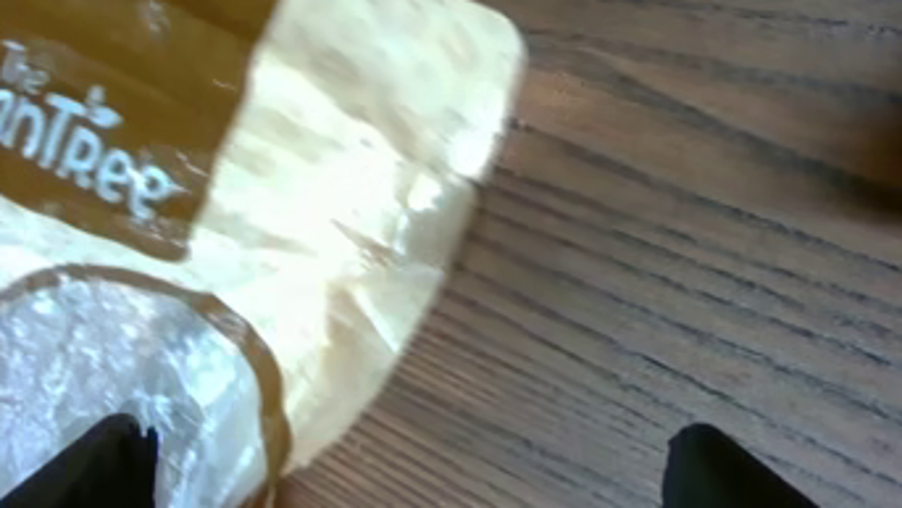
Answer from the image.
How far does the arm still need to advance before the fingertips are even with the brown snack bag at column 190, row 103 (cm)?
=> approx. 7.1 centimeters
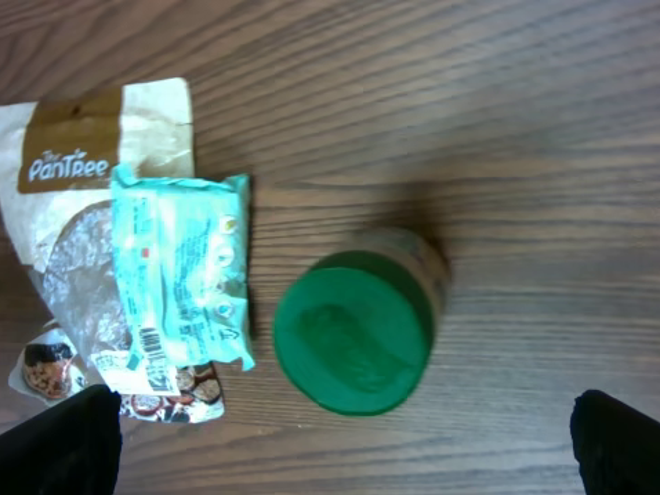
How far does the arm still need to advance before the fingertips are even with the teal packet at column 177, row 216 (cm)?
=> approx. 15.3 centimeters
